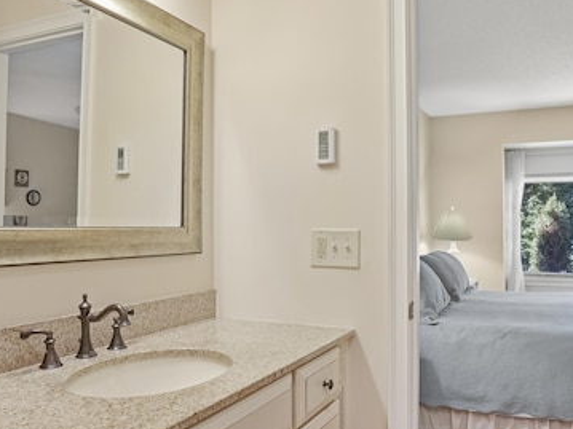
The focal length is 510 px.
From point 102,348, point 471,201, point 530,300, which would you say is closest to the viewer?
point 102,348

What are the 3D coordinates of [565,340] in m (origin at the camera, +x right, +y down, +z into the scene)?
(1.34, 0.60, 2.36)

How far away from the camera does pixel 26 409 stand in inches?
37.4

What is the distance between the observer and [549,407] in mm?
2299

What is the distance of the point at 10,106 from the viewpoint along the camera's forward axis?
1.25m

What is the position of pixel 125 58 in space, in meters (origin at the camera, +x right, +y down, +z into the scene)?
(-0.48, -0.46, 1.55)

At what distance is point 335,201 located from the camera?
65.6 inches

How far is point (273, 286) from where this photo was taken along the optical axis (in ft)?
5.81

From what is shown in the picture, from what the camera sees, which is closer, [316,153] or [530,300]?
[316,153]

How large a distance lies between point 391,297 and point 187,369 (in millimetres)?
640

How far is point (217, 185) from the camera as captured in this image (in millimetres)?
1883

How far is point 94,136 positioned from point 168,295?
1.82ft

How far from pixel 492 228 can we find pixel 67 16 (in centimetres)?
480

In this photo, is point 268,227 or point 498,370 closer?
point 268,227

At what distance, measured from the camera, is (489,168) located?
206 inches

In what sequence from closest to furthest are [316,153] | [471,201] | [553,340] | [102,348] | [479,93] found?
[102,348] < [316,153] < [553,340] < [479,93] < [471,201]

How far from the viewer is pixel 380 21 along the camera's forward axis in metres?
1.60

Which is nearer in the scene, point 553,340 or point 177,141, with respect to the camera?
point 177,141

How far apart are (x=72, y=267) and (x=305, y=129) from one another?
834 millimetres

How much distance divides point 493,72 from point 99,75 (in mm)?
3271

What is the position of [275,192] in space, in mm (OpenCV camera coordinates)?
(-36, -76, 1771)

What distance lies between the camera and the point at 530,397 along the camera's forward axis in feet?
7.67

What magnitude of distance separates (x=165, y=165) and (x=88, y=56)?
40cm
